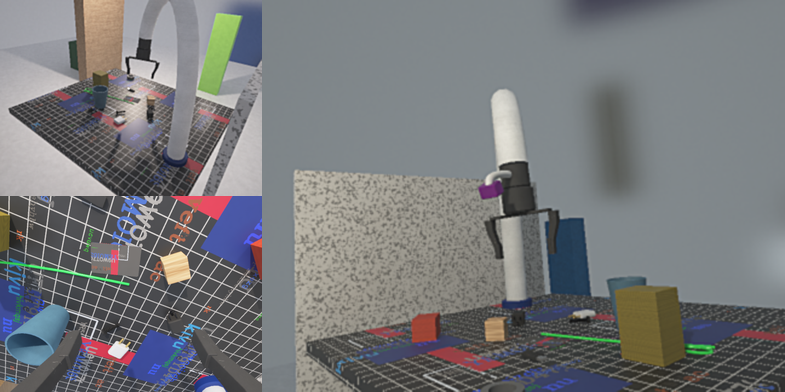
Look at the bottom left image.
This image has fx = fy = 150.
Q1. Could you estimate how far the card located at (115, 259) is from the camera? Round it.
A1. 27 centimeters from the camera.

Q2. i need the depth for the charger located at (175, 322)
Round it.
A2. About 30 centimeters.

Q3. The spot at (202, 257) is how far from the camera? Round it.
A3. 26 centimeters from the camera.

